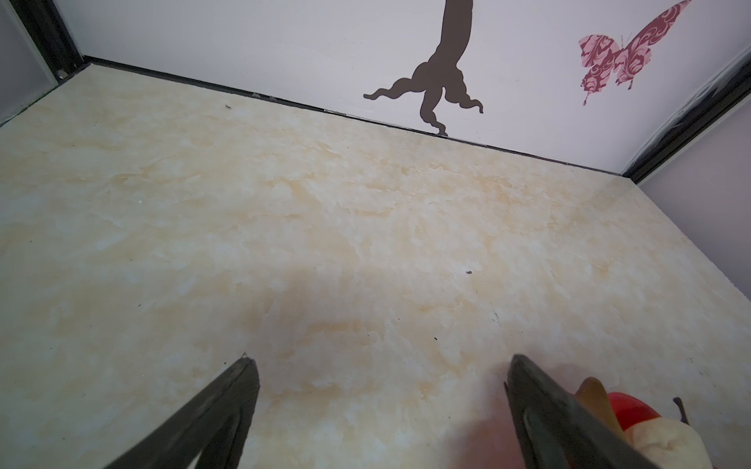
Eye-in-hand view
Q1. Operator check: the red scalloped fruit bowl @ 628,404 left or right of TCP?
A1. Right.

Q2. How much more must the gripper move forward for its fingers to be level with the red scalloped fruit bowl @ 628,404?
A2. About 0.075m.

